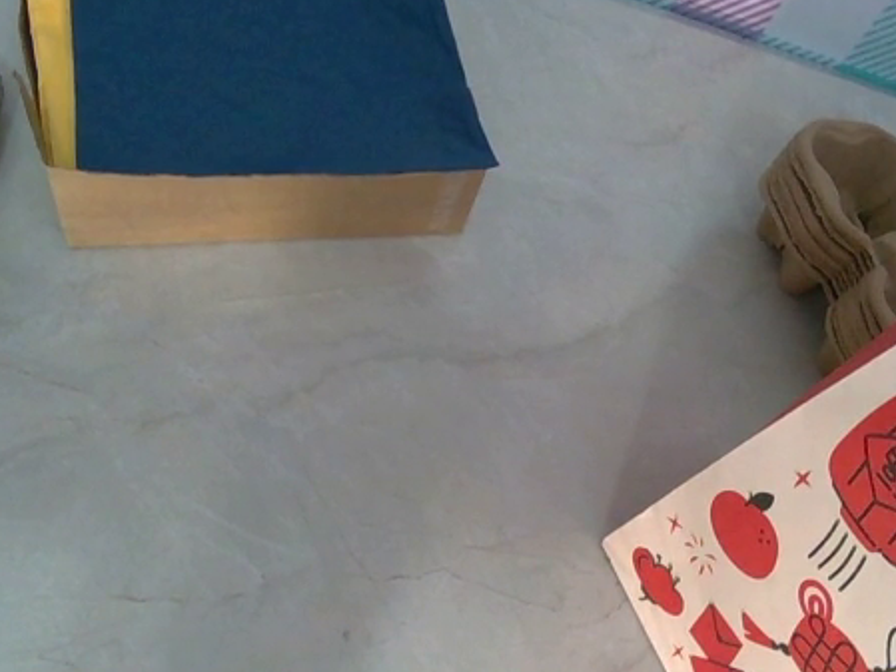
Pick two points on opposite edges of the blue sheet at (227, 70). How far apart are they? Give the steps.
Physical size ≈ 19.7 cm
Edges: (74, 70), (461, 70)
Size in pixels = 461 - 74 = 387 px
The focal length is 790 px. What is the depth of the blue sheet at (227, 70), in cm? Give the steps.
Distance = focal length × physical size / size in pixels = 790 × 19.7 / 387 = 40.2 cm
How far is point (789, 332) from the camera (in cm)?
53.3
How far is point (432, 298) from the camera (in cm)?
44.0
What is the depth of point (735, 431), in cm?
48.0
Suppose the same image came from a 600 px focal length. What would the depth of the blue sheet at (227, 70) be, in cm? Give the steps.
Distance = focal length × physical size / size in pixels = 600 × 19.7 / 387 = 30.5 cm
